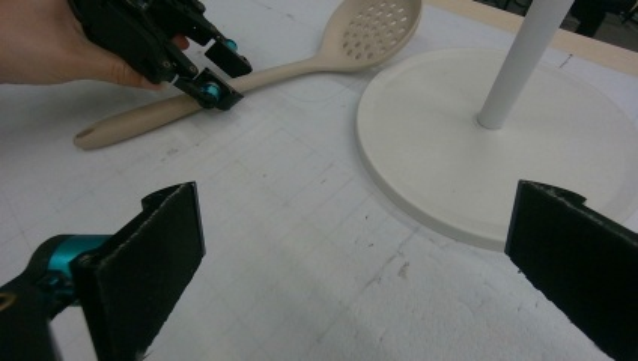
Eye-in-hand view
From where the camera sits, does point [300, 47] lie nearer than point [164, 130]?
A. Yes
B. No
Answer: B
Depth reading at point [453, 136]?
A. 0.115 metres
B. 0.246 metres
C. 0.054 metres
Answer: B
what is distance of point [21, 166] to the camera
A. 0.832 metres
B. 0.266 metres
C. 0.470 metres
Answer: B
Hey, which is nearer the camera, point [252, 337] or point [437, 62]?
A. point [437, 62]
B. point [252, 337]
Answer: B
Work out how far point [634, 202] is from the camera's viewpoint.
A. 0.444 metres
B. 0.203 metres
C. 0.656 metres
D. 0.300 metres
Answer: B
